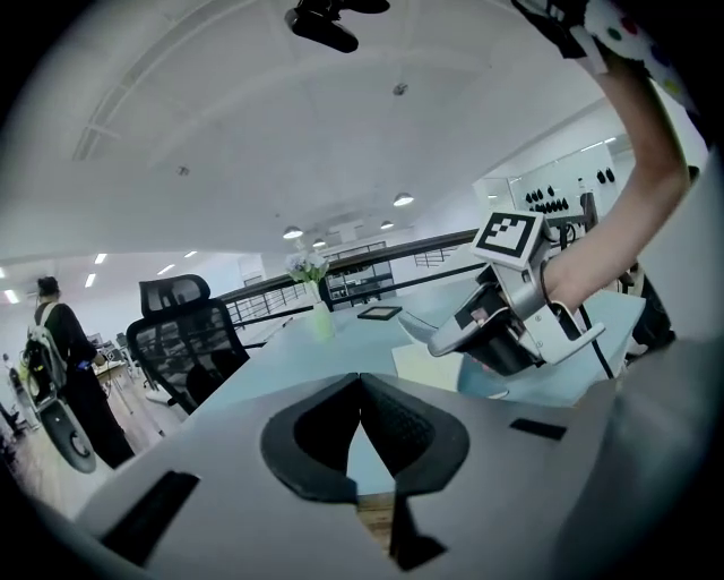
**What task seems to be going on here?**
Someone seems to be using hand-held grippers at a table, though the exact task isn't clear.

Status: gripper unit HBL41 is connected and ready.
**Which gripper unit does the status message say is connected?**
The status message says unit HBL41 is connected.

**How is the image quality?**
The scene is brightly lit but a little soft, with strong fisheye distortion and dark corners.

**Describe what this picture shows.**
A fisheye view over a gripper's dark jaws shows a pale blue table with a vase of flowers, a black mesh office chair, a person standing on the left, and an arm holding a device with a black-and-white square marker on the right.

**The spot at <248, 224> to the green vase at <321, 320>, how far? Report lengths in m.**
The vector from the spot at <248, 224> to the green vase at <321, 320> has a length of 4.4 m.

